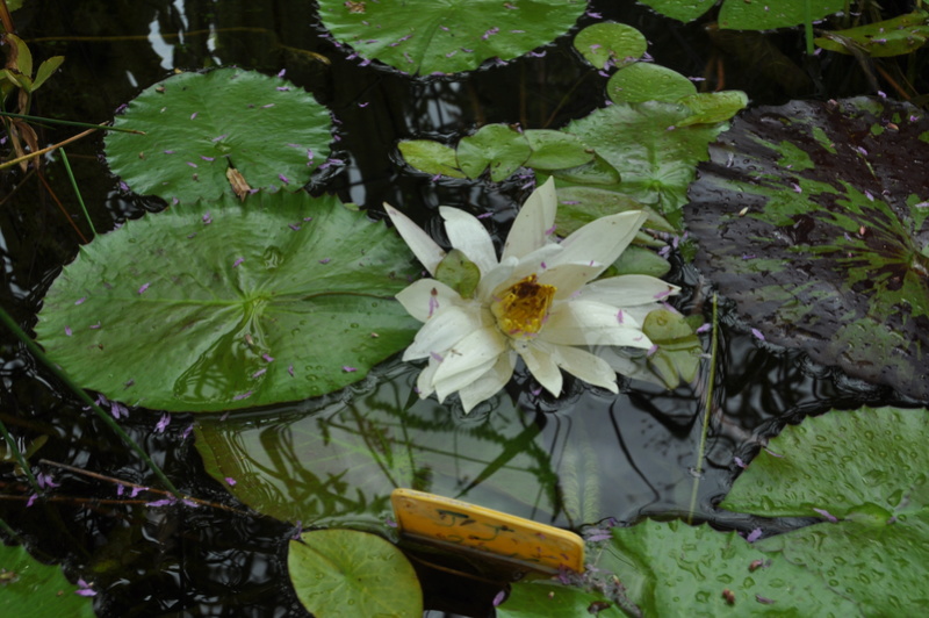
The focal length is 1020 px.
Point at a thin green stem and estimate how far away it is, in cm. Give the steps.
Position in the image: (706, 412)
Edge pixels: (692, 522), (715, 294)
Apparent size = sqrt((715 - 692)^2 + (522 - 294)^2) = 229 px
True size ≈ 13.5 cm
Distance from the camera = focal length * true size / apparent size = 1020 * 13.5 / 229 = 60.1 cm
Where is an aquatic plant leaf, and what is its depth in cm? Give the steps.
Position in the image: (231, 303)
Edge pixels: (36, 328), (405, 282)
Apparent size = sqrt((405 - 36)^2 + (328 - 282)^2) = 372 px
True size ≈ 22.4 cm
Distance from the camera = focal length * true size / apparent size = 1020 * 22.4 / 372 = 61.4 cm
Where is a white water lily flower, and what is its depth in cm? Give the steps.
Position in the image: (526, 302)
Edge pixels: (410, 314), (677, 288)
Apparent size = sqrt((677 - 410)^2 + (314 - 288)^2) = 268 px
True size ≈ 15.4 cm
Distance from the camera = focal length * true size / apparent size = 1020 * 15.4 / 268 = 58.6 cm
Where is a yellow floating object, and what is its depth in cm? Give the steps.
Position in the image: (485, 531)
Edge pixels: (390, 501), (583, 559)
Apparent size = sqrt((583 - 390)^2 + (559 - 501)^2) = 202 px
True size ≈ 10.3 cm
Distance from the camera = focal length * true size / apparent size = 1020 * 10.3 / 202 = 52.0 cm
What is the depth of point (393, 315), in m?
0.621
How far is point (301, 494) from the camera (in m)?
0.567
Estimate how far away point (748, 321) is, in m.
0.616
